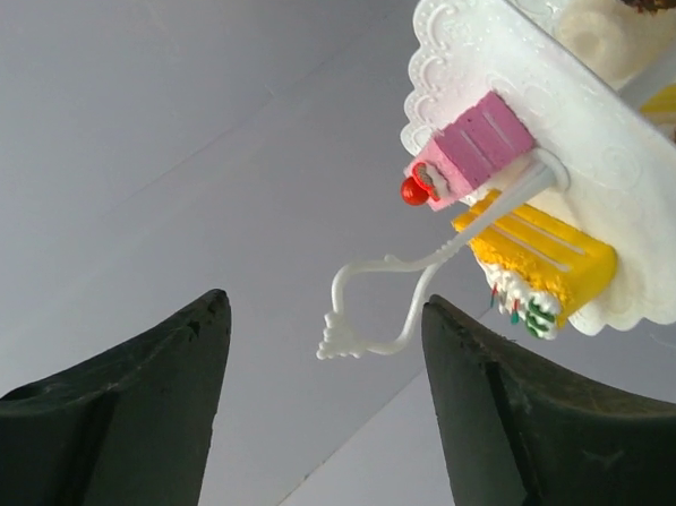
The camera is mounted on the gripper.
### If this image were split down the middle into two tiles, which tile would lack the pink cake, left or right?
left

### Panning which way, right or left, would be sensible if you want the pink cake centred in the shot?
right

